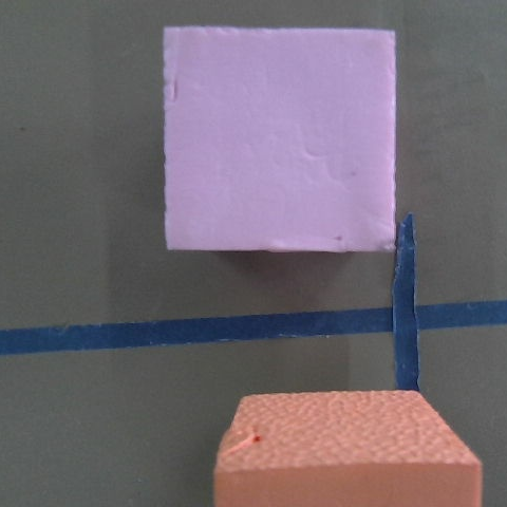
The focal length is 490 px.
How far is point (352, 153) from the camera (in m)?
0.130
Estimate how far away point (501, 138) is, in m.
0.192
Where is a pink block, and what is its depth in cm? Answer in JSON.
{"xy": [281, 137], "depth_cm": 12.9}
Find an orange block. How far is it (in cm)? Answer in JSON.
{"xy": [346, 450], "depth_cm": 11.3}
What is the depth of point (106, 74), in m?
0.182
